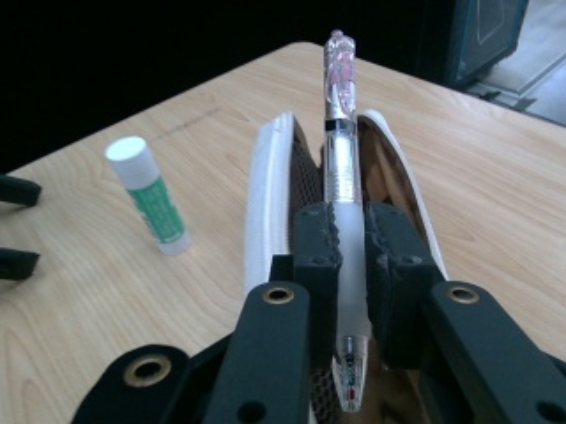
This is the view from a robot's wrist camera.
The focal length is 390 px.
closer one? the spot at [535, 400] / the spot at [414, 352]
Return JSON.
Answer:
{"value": "spot at [535, 400]"}
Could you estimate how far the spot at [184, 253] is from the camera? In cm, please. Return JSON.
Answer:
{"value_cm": 31.3}
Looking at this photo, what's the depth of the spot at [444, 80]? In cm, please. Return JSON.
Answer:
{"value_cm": 138.4}
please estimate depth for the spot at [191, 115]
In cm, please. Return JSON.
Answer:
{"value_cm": 46.7}
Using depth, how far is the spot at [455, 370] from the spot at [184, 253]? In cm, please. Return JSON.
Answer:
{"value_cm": 27.5}
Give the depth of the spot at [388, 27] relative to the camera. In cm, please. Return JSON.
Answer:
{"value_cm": 130.3}
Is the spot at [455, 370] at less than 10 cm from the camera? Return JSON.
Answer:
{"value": true}
